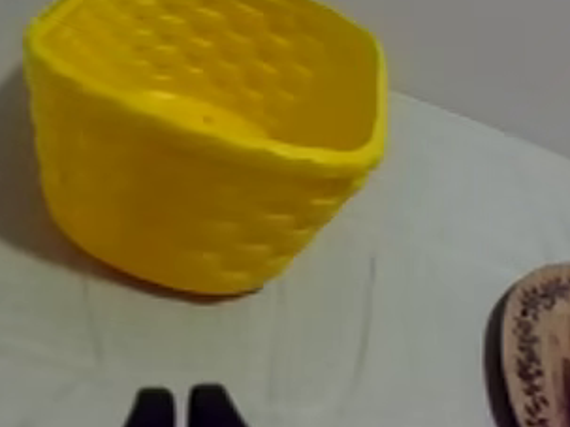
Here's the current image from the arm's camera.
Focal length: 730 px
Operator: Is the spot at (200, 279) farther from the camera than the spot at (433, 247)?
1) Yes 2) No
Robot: 2
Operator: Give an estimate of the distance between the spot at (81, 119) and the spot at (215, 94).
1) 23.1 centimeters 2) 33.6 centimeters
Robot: 1
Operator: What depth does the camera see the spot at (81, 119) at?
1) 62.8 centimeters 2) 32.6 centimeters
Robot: 2
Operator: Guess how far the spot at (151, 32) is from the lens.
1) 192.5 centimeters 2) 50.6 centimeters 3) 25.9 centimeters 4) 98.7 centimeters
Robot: 2
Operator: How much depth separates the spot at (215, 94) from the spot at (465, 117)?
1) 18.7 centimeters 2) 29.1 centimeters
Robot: 1
